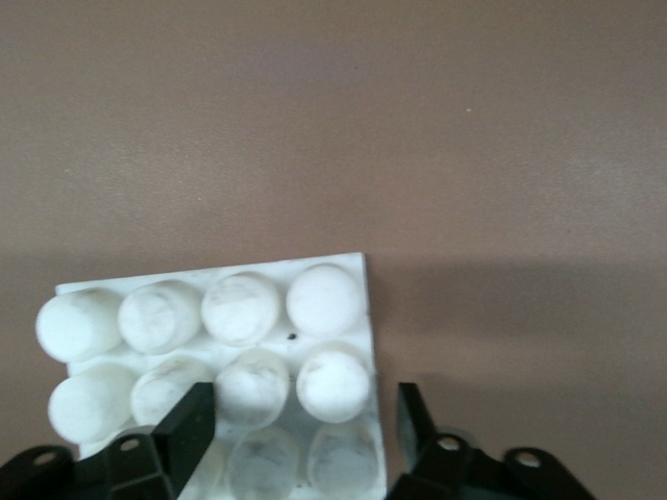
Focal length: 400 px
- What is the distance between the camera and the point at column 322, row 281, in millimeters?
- 152 millimeters
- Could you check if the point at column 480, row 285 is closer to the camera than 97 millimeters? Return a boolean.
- False
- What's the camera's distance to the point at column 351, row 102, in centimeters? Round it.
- 16 centimeters
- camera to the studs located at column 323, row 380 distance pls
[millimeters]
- 154 millimeters
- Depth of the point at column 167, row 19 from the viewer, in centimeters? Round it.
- 16 centimeters
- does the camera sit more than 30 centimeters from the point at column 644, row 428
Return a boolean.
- False
